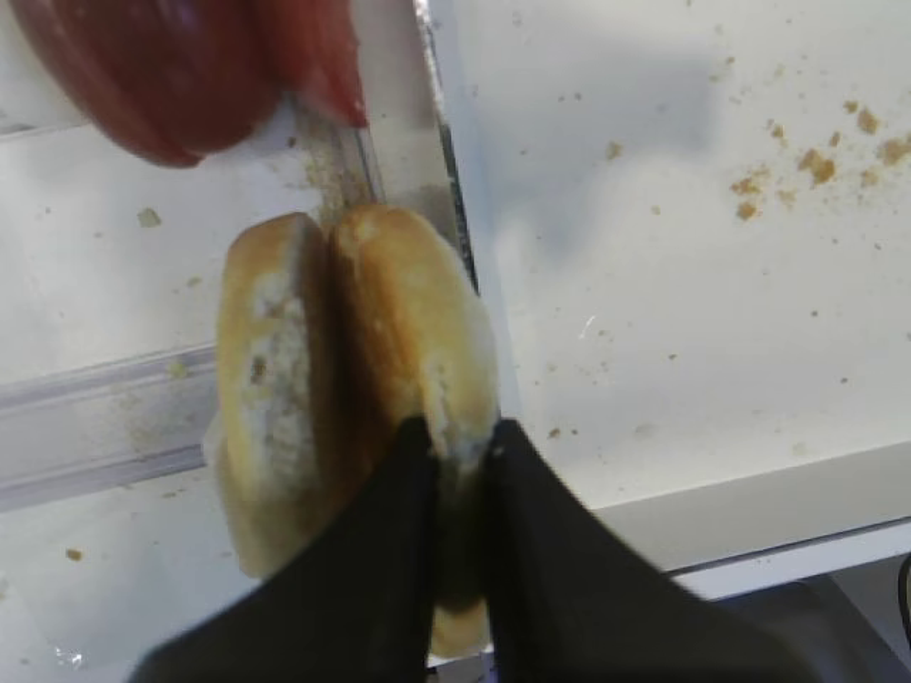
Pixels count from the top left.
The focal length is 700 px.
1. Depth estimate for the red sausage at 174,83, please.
13.0 centimetres.
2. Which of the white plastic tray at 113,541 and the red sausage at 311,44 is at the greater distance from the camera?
The white plastic tray.
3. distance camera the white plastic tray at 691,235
20.0 centimetres.
